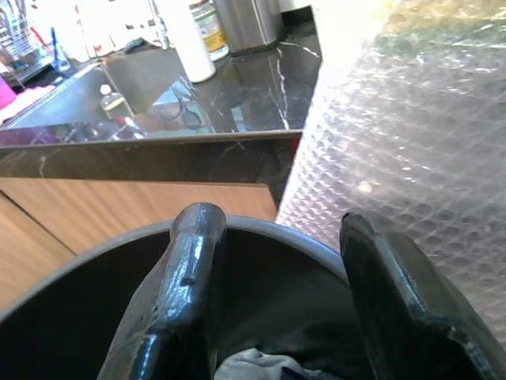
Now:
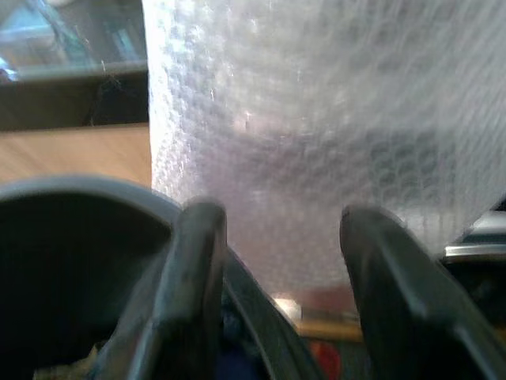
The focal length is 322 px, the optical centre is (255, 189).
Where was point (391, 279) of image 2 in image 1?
on the gripper
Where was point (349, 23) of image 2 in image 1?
out of view
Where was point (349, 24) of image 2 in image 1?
out of view
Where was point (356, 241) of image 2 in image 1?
on the gripper
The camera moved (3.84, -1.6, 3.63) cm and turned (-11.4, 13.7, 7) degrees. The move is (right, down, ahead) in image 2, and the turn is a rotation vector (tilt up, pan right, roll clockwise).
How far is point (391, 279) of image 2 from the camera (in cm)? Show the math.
Same point in image 1: it moves with the camera, so can't triangulate
Estimated depth ≈ 6.5 cm
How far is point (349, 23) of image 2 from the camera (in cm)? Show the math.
Same point in image 1: out of view, so can't triangulate
Estimated depth ≈ 9.9 cm
